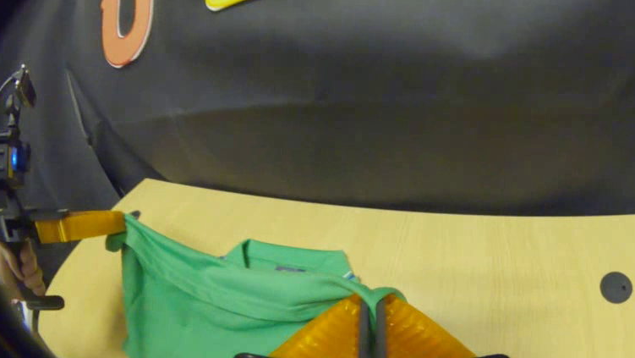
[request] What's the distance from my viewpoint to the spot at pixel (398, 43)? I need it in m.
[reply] 0.226 m
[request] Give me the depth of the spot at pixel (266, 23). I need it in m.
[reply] 0.267 m
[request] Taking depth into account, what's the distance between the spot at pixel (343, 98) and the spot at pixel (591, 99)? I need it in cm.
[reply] 28.4 cm
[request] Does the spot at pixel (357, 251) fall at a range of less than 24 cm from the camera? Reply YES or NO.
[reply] NO
